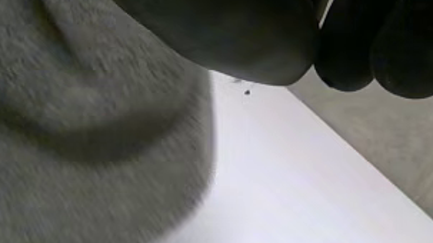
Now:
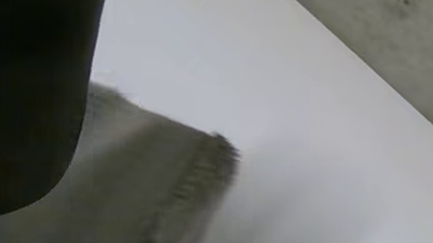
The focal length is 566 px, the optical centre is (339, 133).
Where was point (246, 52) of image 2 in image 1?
out of view
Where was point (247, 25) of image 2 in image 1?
out of view
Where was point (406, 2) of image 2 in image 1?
out of view
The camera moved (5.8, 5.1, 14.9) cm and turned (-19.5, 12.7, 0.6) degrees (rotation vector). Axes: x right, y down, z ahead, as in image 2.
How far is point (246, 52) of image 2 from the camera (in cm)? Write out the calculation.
In image 1: out of view, so can't triangulate
Estimated depth ≈ 45.8 cm
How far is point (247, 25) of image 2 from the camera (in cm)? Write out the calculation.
In image 1: out of view, so can't triangulate
Estimated depth ≈ 49.6 cm
